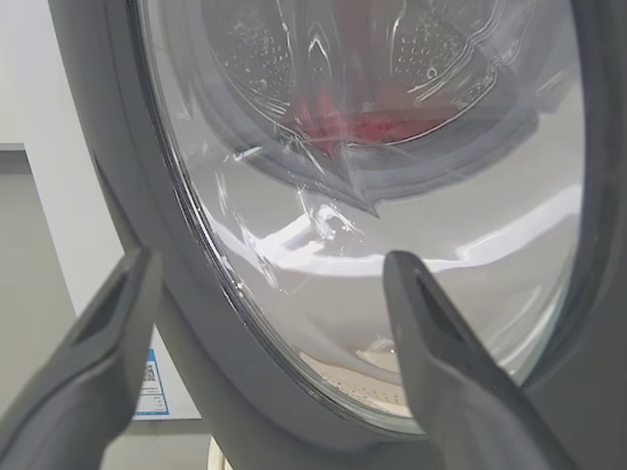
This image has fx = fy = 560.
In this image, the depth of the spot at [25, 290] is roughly 32 inches.
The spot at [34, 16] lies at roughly 14 inches from the camera.
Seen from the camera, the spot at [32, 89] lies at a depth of 15 inches.
